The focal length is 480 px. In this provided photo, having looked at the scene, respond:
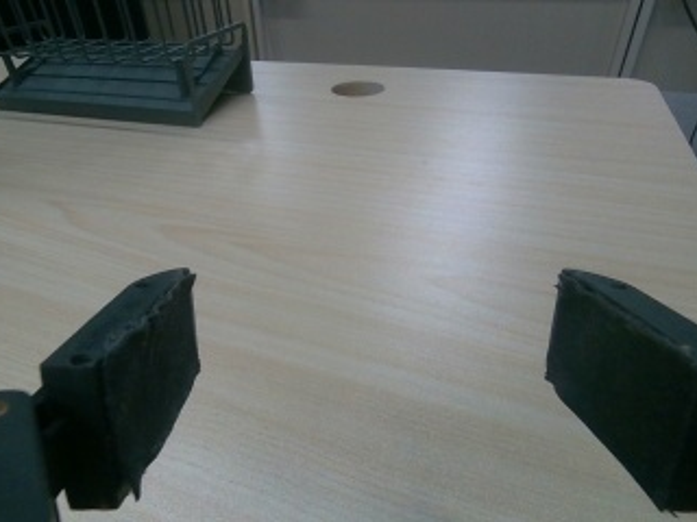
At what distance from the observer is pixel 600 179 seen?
296 millimetres

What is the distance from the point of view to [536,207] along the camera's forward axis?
0.883 ft

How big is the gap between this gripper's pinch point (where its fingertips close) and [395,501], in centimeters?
6.7

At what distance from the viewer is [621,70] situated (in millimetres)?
1508

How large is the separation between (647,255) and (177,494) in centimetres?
22.8

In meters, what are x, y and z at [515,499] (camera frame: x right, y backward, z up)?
(0.047, -0.137, -0.068)

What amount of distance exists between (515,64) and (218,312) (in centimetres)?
165.3

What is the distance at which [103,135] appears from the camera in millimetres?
368

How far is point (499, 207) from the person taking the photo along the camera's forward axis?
27.0 cm

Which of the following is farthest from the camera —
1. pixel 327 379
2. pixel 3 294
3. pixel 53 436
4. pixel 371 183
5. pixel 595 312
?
pixel 371 183

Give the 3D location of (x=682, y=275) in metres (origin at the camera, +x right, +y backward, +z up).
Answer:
(0.152, -0.221, -0.006)

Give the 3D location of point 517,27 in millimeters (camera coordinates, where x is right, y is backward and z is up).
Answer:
(534, -1520, 745)

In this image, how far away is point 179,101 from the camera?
1.241ft

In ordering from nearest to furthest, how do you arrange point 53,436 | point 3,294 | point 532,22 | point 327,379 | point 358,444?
point 53,436 < point 358,444 < point 327,379 < point 3,294 < point 532,22

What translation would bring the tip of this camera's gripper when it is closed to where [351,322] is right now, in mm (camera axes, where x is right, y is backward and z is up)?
(-3, -84, -19)

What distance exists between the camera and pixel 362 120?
1.254 ft

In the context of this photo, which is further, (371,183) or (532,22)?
(532,22)

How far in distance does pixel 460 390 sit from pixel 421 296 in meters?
0.05

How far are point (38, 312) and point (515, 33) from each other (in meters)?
1.67

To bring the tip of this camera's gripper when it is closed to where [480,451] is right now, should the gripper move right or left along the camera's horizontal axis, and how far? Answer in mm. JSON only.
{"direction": "right", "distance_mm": 37}

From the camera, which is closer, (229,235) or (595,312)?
(595,312)

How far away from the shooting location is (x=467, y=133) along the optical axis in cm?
35.6

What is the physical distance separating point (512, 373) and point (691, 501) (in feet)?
0.34

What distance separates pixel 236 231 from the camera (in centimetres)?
25.4

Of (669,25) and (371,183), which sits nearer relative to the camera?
(371,183)

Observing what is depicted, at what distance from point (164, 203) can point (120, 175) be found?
5.8 cm

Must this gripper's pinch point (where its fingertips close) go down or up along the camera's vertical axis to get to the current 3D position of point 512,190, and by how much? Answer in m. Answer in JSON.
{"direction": "up", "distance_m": 0.049}
